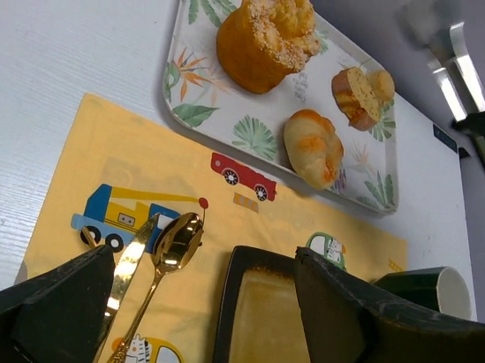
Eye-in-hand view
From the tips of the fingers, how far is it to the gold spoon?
7 inches
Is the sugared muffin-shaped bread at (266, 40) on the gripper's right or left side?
Right
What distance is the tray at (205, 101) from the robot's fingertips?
12 inches
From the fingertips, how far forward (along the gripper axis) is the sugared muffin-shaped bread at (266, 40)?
12 inches
